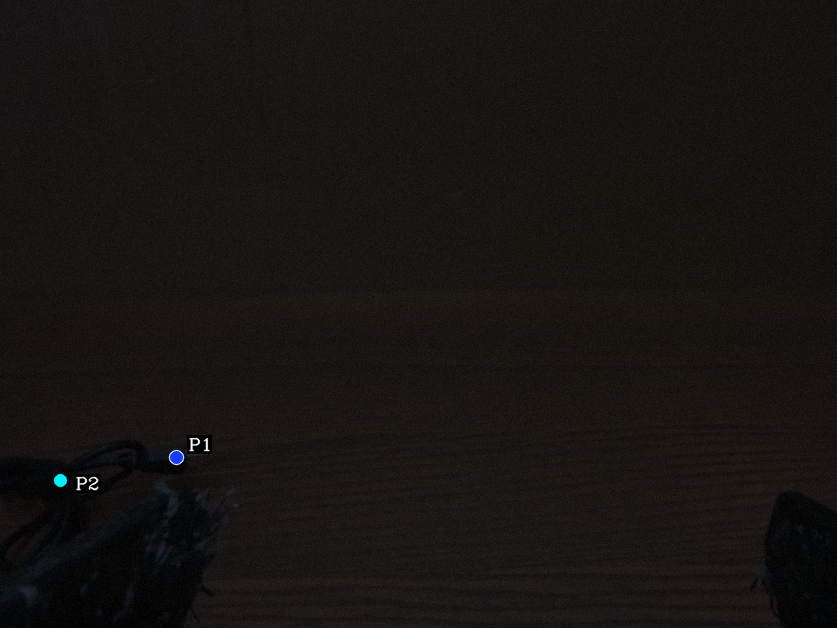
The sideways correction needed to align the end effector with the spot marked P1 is 7.8 inches to the left.
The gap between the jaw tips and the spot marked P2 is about 14.1 inches.
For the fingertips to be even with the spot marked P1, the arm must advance 8.1 inches.
